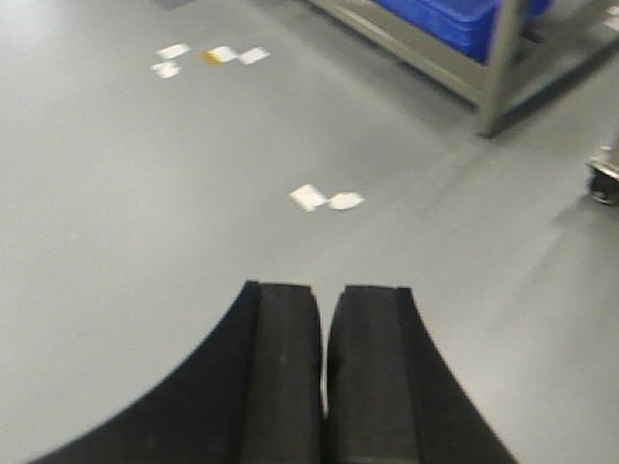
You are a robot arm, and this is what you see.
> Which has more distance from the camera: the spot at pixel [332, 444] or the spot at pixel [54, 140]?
spot at pixel [54, 140]
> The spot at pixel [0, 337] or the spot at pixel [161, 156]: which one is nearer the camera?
spot at pixel [0, 337]
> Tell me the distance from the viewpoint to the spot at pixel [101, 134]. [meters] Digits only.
1.59
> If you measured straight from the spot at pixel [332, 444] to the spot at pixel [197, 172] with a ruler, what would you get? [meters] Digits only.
1.43
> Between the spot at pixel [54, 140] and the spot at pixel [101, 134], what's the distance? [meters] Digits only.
0.12
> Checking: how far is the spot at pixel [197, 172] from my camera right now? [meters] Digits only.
1.48
